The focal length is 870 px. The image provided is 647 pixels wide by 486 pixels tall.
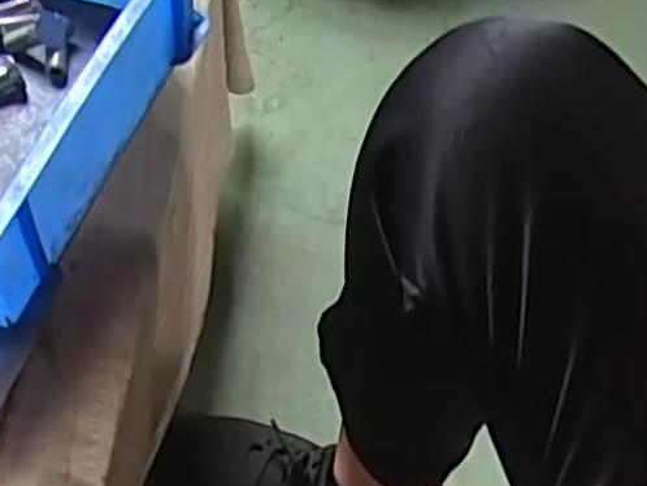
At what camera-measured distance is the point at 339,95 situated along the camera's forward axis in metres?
0.91

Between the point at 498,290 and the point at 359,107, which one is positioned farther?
the point at 359,107

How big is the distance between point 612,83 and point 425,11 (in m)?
0.67

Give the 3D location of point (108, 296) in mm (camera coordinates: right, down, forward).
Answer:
(-109, 28, 437)

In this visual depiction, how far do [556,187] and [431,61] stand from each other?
7.5 cm

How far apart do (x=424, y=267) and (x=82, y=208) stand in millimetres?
174

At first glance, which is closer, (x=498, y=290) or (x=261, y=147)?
(x=498, y=290)

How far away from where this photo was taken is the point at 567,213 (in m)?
0.34

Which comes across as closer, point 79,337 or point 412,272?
point 412,272

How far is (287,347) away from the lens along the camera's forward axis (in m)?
0.76

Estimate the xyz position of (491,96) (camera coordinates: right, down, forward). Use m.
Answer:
(0.065, -0.056, 0.344)

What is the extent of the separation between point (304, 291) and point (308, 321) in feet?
0.10

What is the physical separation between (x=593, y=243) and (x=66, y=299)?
0.24 meters

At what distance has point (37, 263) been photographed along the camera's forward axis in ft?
1.28

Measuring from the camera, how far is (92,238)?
43.9 centimetres

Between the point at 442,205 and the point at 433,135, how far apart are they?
2.8 centimetres

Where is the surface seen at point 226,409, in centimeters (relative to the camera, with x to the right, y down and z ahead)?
(-7.9, 13.6, 70.0)

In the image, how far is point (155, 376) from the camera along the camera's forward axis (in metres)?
0.55

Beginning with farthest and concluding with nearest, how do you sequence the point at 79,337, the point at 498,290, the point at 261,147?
1. the point at 261,147
2. the point at 79,337
3. the point at 498,290

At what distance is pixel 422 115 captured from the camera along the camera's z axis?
0.36 meters

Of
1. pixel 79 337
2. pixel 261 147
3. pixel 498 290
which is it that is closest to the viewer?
pixel 498 290

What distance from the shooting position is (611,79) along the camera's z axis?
0.36 metres

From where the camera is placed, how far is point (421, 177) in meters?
0.36
